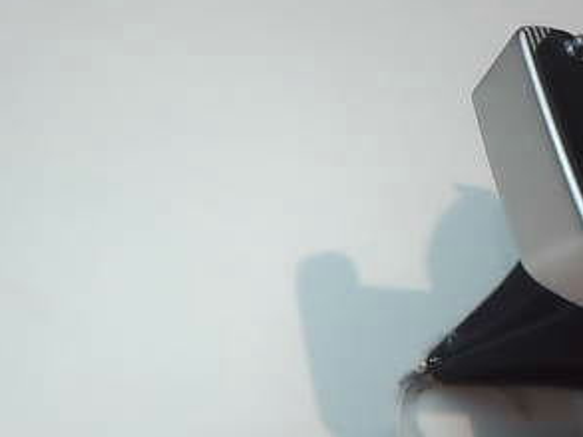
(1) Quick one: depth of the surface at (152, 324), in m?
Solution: 0.305 m.
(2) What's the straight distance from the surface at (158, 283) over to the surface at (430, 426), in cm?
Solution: 10.7 cm.
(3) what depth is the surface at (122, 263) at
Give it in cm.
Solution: 31.8 cm.
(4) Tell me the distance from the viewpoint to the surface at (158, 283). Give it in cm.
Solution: 31.7 cm.
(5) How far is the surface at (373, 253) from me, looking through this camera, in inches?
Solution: 14.0 in.
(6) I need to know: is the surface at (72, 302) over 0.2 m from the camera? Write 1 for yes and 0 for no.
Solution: 1
